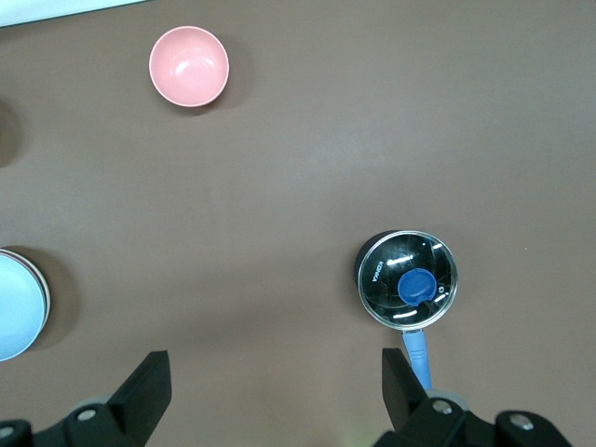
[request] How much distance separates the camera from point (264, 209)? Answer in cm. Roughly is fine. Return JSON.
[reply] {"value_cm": 68}
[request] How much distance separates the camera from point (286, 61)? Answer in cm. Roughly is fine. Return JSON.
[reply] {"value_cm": 66}
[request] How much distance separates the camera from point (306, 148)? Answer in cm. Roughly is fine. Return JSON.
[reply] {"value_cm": 67}
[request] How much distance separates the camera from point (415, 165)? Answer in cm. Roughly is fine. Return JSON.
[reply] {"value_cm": 68}
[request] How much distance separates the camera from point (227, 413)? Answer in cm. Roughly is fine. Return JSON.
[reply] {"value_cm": 72}
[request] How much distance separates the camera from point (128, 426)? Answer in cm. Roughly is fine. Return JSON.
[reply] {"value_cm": 11}
